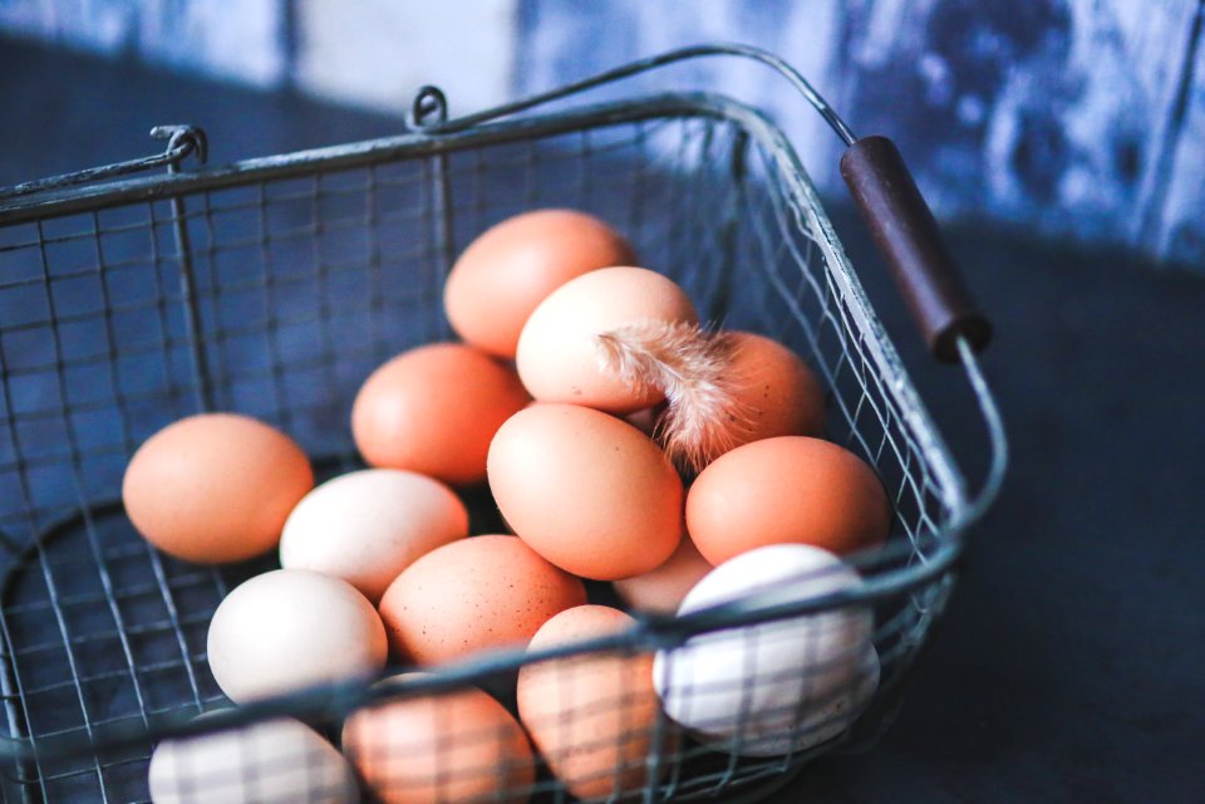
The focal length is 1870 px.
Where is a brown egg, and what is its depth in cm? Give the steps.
Pixel: (473, 598)
Opposite edges: (383, 621), (571, 575)
Size in the image = √((571 - 383)² + (621 - 575)²) = 194 px
True size ≈ 5.5 cm
Distance from the camera = focal length × true size / size in the image = 1870 × 5.5 / 194 = 53.0 cm
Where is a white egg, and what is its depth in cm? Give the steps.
Pixel: (771, 657)
Opposite edges: (688, 727), (859, 579)
Size in the image = √((859 - 688)² + (727 - 579)²) = 226 px
True size ≈ 5.8 cm
Distance from the camera = focal length × true size / size in the image = 1870 × 5.8 / 226 = 48.0 cm
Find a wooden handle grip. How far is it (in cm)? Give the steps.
Pixel: (914, 248)
Opposite edges: (859, 140), (977, 351)
Size in the image = √((977 - 859)² + (351 - 140)²) = 242 px
True size ≈ 6.3 cm
Distance from the camera = focal length × true size / size in the image = 1870 × 6.3 / 242 = 48.7 cm
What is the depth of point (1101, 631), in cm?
61.3
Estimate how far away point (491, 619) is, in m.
0.525
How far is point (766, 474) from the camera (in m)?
0.515
